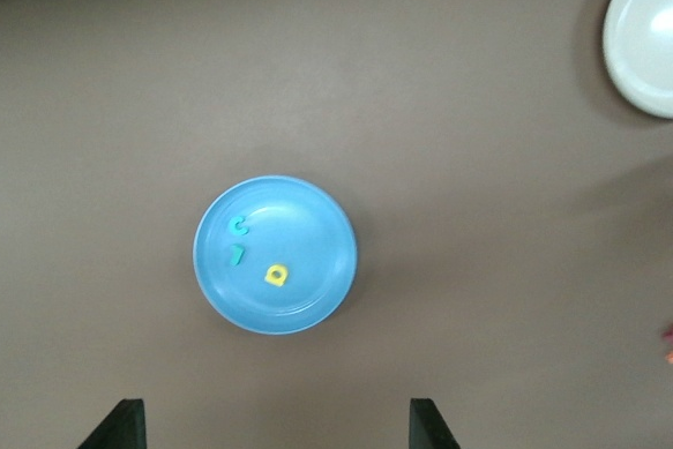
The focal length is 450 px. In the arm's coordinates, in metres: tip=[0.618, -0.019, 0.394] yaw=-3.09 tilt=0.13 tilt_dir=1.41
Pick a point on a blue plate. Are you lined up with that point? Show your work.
Blue plate: at (274, 245)
Where the gripper would land: (307, 220)
Offset right in the picture ≈ -0.043 m
Offset up in the picture ≈ -0.031 m
Picture right, in the arm's axes = (cos(yaw), sin(yaw)) = (cos(-3.09), sin(-3.09)) = (-0.999, -0.052)
Picture up, in the arm's axes = (-sin(yaw), cos(yaw)) = (0.052, -0.999)
Move = offset right · picture right + offset up · picture up = -0.043 · (-0.999, -0.052) + (-0.031) · (0.052, -0.999) = (0.041, 0.033) m
Goal = tip + move = (0.618, -0.019) + (0.041, 0.033) = (0.659, 0.014) m
Length of the move = √(0.041² + 0.033²) = 0.053 m
Lined up (within 0.02 m)? 0.053 ≥ 0.02, so no
